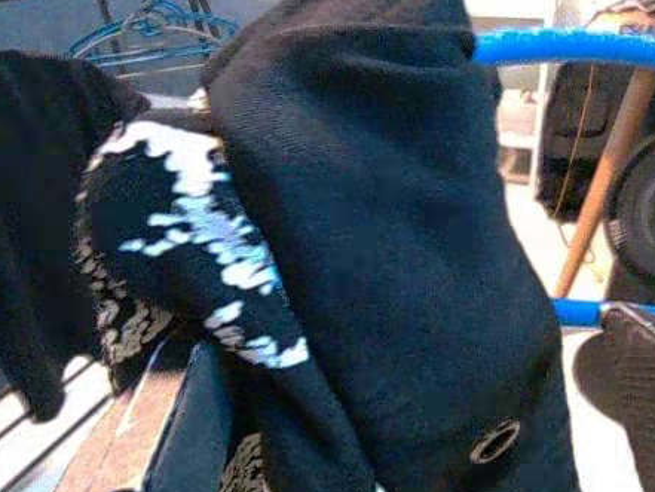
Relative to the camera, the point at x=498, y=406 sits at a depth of 0.11 m.
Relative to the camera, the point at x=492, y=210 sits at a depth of 0.11 m.
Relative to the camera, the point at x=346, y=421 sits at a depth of 0.09 m.
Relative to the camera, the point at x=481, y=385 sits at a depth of 0.10 m.
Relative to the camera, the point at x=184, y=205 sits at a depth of 0.09 m.
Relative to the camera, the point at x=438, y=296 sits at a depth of 0.10 m.
